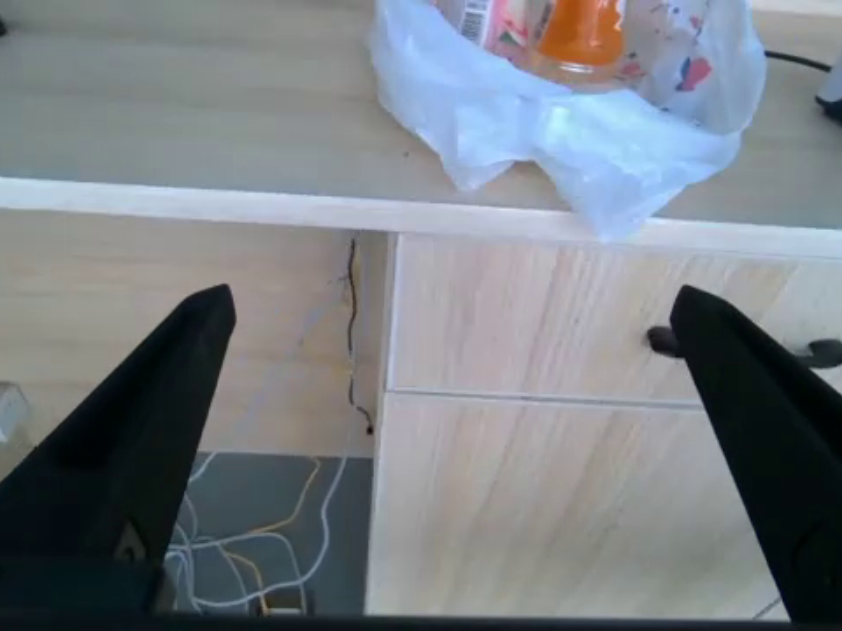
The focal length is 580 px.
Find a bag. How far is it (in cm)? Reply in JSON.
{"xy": [592, 121], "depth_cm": 28.5}
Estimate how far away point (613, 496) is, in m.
0.52
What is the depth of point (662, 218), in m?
0.32
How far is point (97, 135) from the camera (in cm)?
33.8
